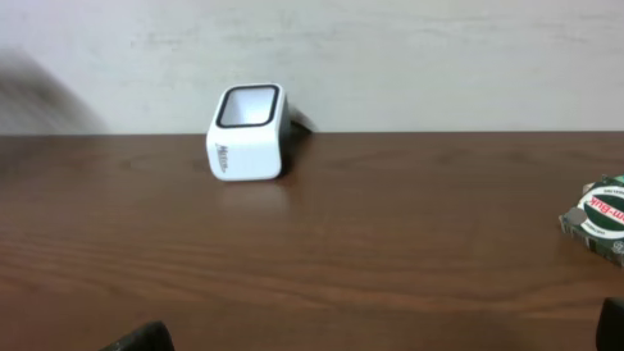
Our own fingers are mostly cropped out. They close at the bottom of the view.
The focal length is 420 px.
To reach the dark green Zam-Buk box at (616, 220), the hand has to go right.
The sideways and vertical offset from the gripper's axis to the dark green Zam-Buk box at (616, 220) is 8.1 inches to the right and 3.7 inches down.
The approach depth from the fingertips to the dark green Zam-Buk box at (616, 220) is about 9.4 inches.
